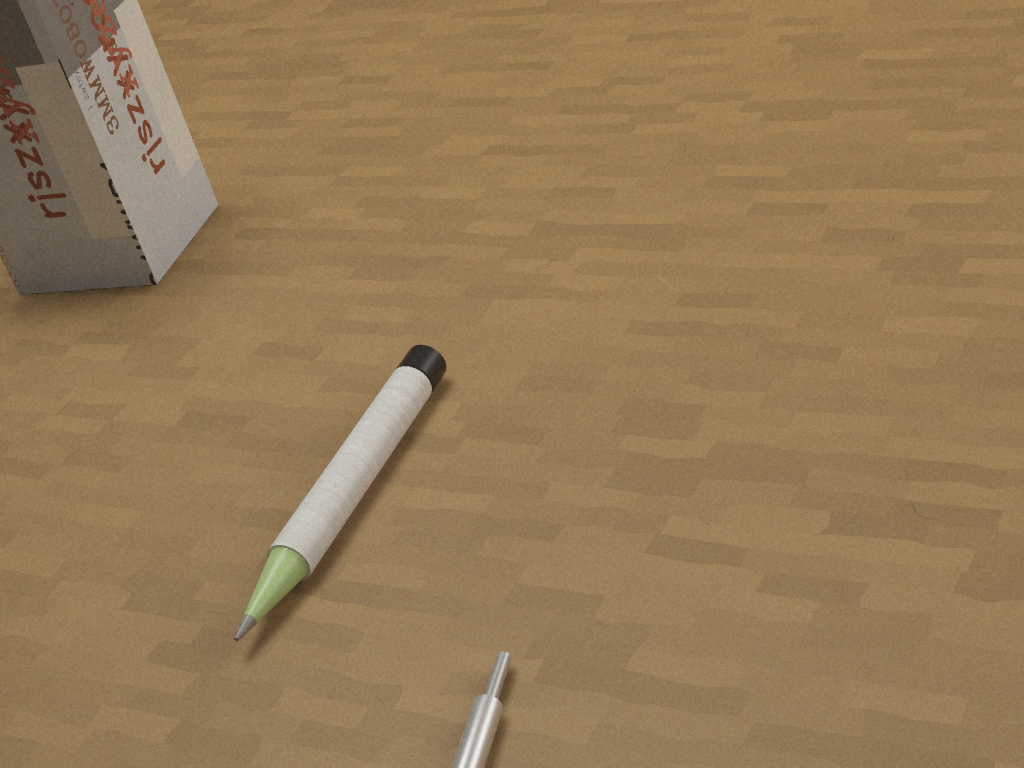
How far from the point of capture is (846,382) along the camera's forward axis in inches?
20.01

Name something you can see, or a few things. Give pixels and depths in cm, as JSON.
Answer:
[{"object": "marker", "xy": [344, 481], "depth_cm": 50.9}]

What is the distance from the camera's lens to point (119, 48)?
25.94 inches

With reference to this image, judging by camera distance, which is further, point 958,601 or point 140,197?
point 140,197

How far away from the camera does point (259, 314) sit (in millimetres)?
636

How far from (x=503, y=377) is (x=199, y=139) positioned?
0.299 meters

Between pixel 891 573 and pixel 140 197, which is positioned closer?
pixel 891 573

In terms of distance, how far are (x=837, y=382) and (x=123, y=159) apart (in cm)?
30.8

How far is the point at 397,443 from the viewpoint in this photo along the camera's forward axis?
53.5 centimetres

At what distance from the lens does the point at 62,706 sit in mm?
476

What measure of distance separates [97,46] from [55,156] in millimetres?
46

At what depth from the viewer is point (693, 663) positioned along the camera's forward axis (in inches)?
16.81

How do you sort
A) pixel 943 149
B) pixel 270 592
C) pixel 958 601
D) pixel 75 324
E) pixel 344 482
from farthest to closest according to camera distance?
pixel 75 324, pixel 943 149, pixel 344 482, pixel 270 592, pixel 958 601

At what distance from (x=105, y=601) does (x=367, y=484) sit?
3.46 inches

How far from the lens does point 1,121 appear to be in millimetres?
647

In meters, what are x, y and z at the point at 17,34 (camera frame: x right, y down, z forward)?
(-0.185, -0.131, 0.620)

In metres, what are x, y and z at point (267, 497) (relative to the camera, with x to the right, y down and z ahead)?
(-0.079, 0.037, 0.535)

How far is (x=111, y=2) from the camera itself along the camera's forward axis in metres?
0.655
